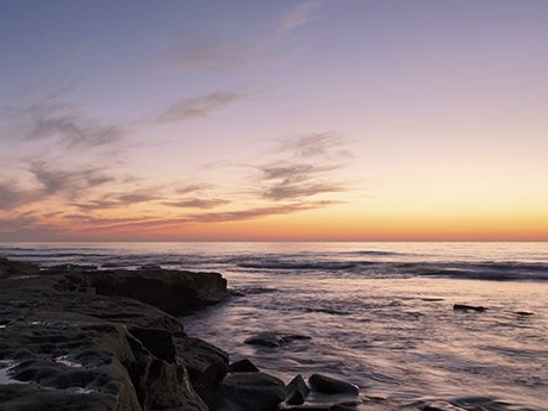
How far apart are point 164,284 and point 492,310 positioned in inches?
492

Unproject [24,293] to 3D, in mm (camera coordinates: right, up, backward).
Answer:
(-5600, -1996, -10703)

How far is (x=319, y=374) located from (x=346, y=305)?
39.4 feet

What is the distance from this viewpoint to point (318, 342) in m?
13.0

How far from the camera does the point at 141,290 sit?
18.9 metres

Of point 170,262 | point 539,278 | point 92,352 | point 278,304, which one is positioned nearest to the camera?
point 92,352

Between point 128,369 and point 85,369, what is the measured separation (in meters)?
0.80

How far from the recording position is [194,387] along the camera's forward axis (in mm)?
6986

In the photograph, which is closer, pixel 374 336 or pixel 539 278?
pixel 374 336

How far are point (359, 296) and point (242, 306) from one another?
6.57 metres

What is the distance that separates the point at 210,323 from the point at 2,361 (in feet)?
40.6

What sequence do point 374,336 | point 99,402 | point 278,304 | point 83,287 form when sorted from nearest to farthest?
point 99,402 < point 374,336 < point 83,287 < point 278,304

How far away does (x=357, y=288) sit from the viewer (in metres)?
28.0

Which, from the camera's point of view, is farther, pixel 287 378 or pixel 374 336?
pixel 374 336

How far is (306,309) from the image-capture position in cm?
1956

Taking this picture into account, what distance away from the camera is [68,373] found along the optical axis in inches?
153

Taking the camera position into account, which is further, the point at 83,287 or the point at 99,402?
the point at 83,287

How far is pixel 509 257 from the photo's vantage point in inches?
2251

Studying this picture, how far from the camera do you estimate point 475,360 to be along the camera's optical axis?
10985 millimetres

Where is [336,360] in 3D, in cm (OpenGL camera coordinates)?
(136, -345, -1099)

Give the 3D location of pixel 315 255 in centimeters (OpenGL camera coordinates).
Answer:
(539, -701, -6821)

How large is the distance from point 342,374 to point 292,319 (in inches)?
281

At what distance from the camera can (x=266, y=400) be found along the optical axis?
7070mm
